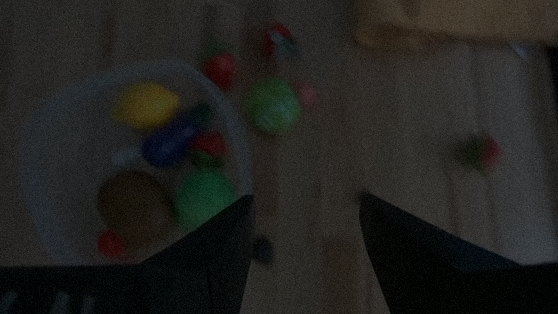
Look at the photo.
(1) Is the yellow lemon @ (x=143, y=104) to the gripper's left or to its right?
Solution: Left.
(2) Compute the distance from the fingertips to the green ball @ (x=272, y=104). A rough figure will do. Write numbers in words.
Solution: Sixteen centimetres.
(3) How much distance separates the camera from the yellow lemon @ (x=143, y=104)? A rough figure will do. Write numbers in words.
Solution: Twenty-four centimetres.
